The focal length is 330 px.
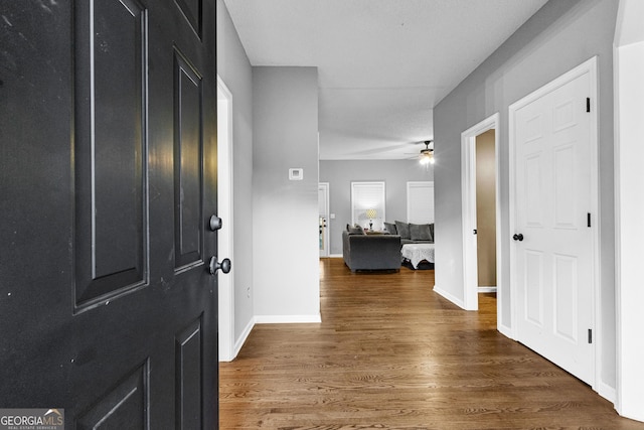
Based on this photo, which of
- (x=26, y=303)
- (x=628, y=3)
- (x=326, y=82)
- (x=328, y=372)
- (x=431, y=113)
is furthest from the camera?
(x=431, y=113)

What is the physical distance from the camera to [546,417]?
1.72m

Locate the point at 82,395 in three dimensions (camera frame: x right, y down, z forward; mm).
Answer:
(-378, 284, 515)

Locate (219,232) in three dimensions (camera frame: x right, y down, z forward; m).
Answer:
(-0.76, 0.13, 2.44)

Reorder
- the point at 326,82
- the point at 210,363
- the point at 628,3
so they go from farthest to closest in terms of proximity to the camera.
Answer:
the point at 326,82 > the point at 628,3 > the point at 210,363

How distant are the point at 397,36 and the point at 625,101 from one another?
1.71 meters

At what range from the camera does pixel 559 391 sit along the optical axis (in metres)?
1.98

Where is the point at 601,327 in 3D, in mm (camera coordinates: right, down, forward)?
(1655, 668, 1936)

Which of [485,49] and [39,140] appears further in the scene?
[485,49]

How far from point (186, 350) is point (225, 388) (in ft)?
4.41

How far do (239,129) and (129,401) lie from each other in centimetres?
242

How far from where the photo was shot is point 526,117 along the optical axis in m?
2.61

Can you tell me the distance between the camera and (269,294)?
328 cm

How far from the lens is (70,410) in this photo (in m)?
0.50

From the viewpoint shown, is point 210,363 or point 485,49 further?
point 485,49

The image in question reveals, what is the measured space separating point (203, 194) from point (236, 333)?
1.89 metres

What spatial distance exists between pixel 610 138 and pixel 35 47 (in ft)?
8.17

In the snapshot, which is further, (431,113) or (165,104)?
(431,113)

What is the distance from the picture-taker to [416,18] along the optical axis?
8.36 ft

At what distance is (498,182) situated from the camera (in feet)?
9.88

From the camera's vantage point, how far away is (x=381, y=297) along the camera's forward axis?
4.29 metres

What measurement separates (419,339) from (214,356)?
84.4 inches

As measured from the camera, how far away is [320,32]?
2709 mm
